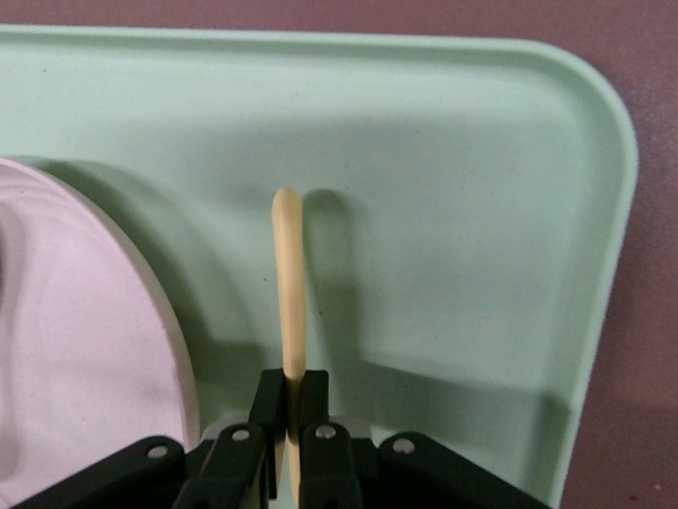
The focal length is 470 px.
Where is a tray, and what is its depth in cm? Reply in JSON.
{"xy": [463, 169], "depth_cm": 14.4}
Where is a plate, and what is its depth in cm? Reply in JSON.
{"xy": [78, 365], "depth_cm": 21.2}
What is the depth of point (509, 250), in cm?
14.2
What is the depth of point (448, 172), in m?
0.145
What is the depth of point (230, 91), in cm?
17.0
